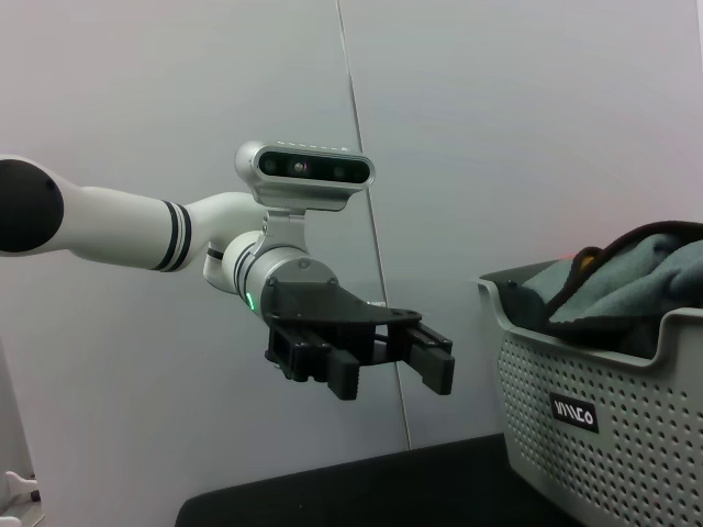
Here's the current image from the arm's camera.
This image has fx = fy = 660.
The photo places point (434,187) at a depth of 69.7cm.
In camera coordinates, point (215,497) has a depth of 68.7cm.
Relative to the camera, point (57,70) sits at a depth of 65.6cm.
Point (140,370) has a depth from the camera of 70.1cm.
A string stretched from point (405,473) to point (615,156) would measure 39.9cm.
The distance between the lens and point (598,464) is 47.6cm.
